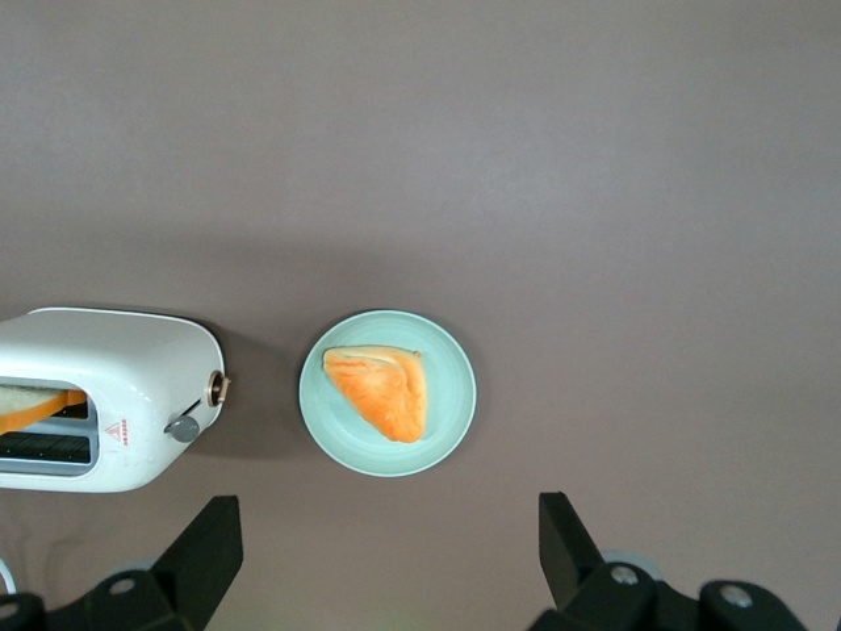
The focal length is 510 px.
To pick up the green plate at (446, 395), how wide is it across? Best guess: 20.2 cm.
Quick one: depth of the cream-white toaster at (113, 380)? That's 42.2 cm.
